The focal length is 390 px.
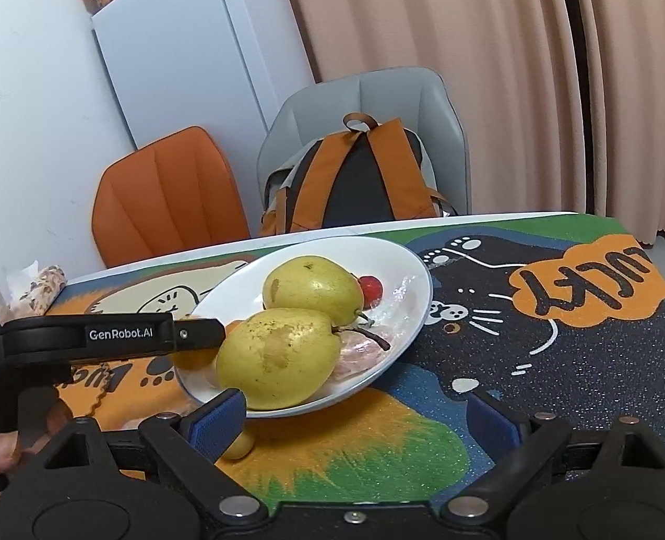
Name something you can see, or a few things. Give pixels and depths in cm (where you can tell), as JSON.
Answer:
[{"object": "white fridge", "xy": [197, 71], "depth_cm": 98.6}, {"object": "small pale fruit", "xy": [238, 447]}]

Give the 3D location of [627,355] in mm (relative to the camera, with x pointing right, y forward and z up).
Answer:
(199, 203, -54)

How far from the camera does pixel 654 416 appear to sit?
0.520 feet

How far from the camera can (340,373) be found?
243 millimetres

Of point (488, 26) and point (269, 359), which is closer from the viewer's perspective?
point (269, 359)

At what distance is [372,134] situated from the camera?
71.1 cm

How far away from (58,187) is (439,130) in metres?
1.013

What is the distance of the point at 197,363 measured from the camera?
9.75 inches

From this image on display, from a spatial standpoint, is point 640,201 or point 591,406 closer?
point 591,406

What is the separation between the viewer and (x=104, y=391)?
0.331 meters

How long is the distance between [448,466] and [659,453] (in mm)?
149

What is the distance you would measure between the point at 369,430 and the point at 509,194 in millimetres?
1412

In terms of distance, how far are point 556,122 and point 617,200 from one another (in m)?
0.424

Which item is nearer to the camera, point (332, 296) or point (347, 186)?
point (332, 296)

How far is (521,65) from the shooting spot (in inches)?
45.04

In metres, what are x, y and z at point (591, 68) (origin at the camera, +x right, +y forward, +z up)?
(0.904, 1.026, 0.749)

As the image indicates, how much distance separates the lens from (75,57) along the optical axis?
910 millimetres

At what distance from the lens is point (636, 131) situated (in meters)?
1.073
